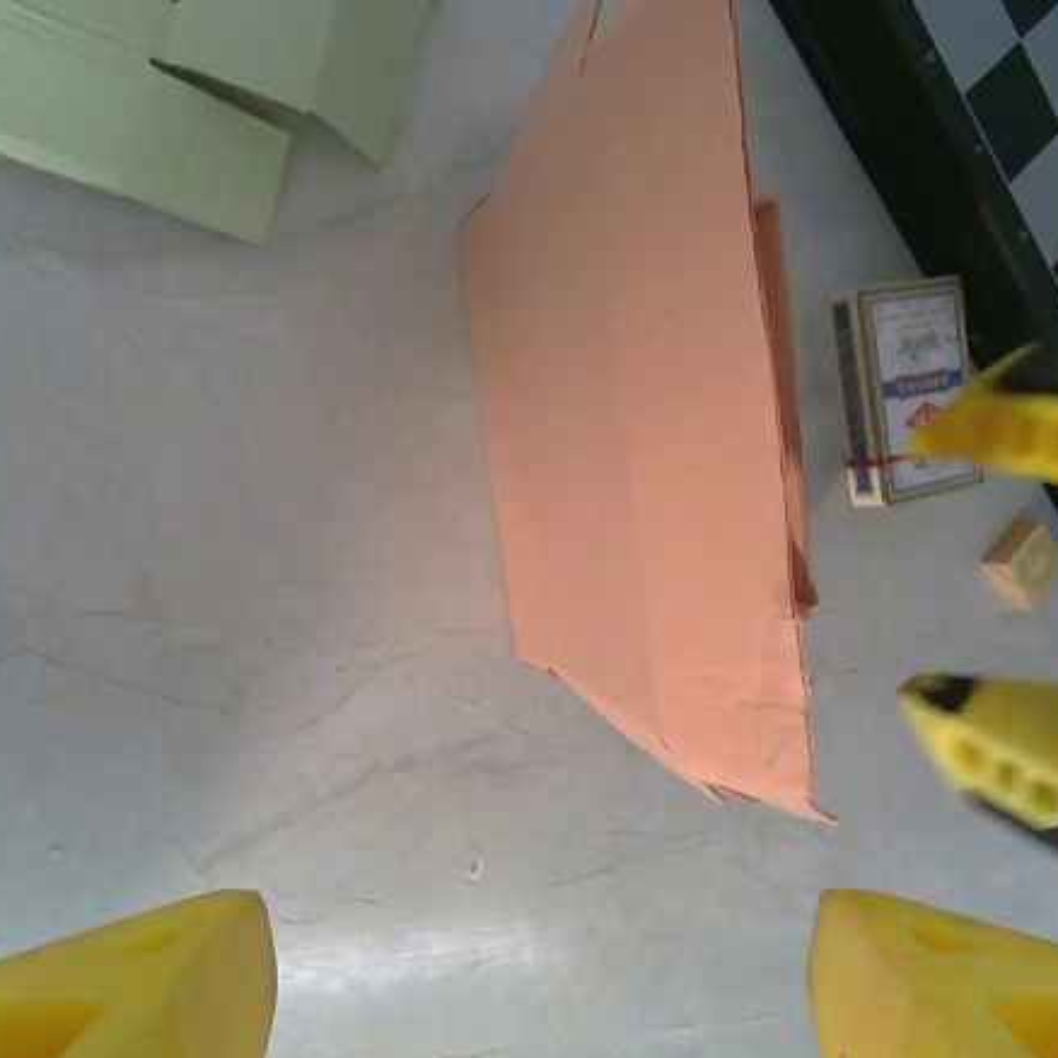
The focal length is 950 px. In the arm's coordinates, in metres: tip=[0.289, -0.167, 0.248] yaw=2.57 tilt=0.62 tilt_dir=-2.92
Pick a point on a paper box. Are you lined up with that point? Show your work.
Paper box: pixel (621, 252)
Where the gripper would land if lowered vertically: (209, 679)
Offset right in the picture ≈ 0.066 m
Offset up in the picture ≈ 0.102 m
Picture right, in the arm's axes = (cos(yaw), sin(yaw)) = (cos(2.57), sin(2.57)) = (-0.841, 0.541)
Picture up, in the arm's axes = (-sin(yaw), cos(yaw)) = (-0.541, -0.841)
Move = offset right * picture right + offset up * picture up = 0.066 * (-0.841, 0.541) + 0.102 * (-0.541, -0.841) = (-0.111, -0.050) m
Target = tip + move = (0.289, -0.167) + (-0.111, -0.050) = (0.178, -0.217) m
Distance to move = sqrt((-0.111)^2 + (-0.050)^2) = 0.122 m
Lined up (within 0.02 m)? 0.122 >= 0.02, so no
